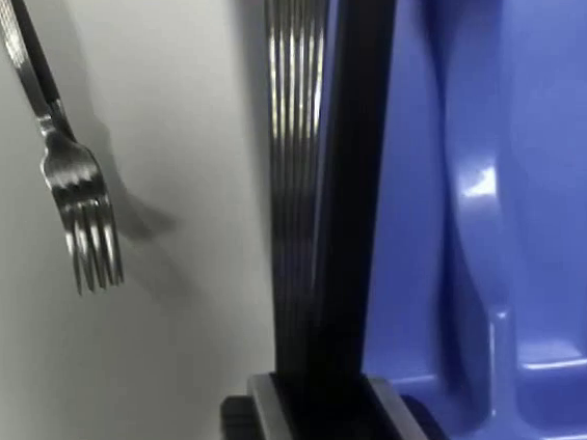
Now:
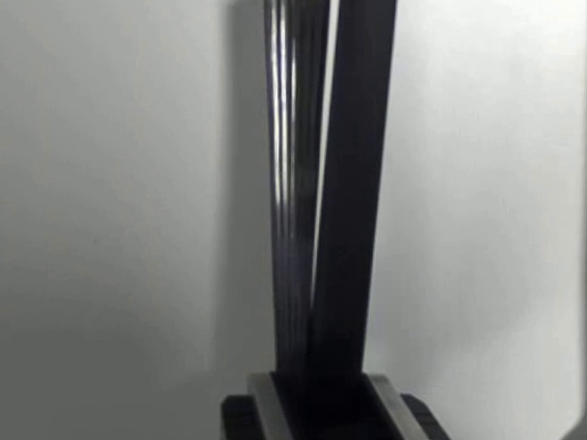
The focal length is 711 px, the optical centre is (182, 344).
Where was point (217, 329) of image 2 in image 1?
out of view
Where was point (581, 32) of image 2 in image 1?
out of view
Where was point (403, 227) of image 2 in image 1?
out of view
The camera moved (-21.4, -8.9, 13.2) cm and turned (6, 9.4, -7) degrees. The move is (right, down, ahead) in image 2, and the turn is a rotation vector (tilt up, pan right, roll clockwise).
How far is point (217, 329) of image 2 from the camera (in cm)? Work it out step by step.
In image 1: out of view, so can't triangulate
Estimated depth ≈ 18.6 cm
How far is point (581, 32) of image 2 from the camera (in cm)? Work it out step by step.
In image 1: out of view, so can't triangulate
Estimated depth ≈ 16.1 cm
